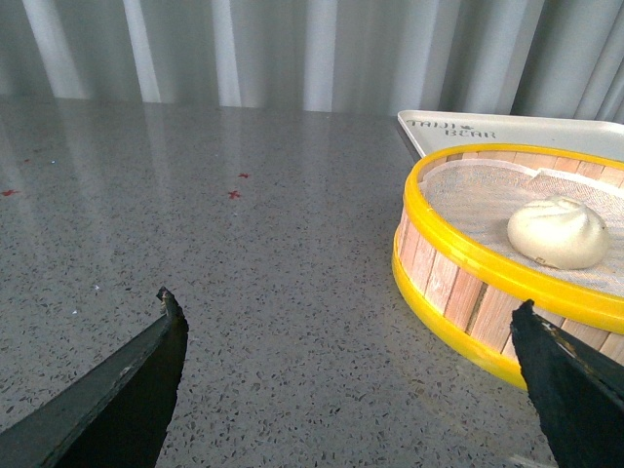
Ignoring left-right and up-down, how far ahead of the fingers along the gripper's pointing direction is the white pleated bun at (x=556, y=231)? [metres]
Around 0.139 m to go.
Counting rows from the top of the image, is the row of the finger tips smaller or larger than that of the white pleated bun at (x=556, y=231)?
The row number is larger for the finger tips.
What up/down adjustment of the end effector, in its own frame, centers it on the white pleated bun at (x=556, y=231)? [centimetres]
You'd move 5.0 cm down.
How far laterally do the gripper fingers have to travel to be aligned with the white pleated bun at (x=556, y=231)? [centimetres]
I'd say 14.8 cm to the right.
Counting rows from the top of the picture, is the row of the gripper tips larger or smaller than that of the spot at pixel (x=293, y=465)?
The row number is smaller for the gripper tips.
